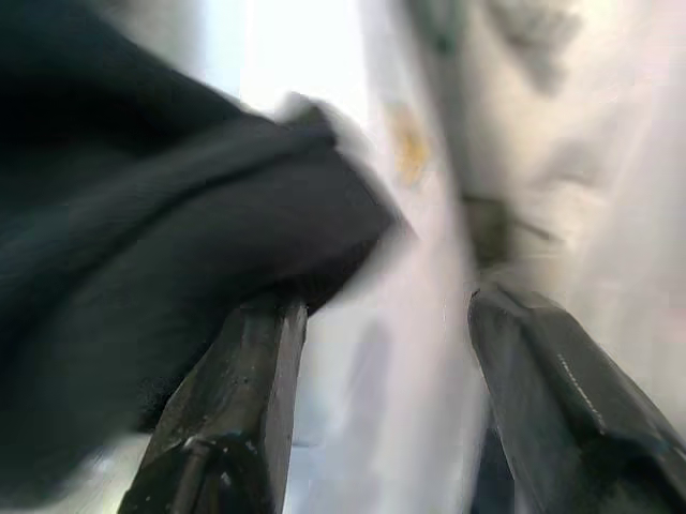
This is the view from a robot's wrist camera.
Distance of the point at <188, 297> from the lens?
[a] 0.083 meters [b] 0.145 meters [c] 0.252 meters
a
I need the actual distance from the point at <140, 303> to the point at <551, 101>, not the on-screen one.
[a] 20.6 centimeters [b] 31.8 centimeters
b
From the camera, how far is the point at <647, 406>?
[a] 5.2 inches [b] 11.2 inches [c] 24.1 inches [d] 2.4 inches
d
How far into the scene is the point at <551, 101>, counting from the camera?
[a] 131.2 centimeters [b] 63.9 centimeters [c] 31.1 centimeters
c
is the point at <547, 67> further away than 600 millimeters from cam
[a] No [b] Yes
a
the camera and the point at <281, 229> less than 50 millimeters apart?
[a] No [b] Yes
a
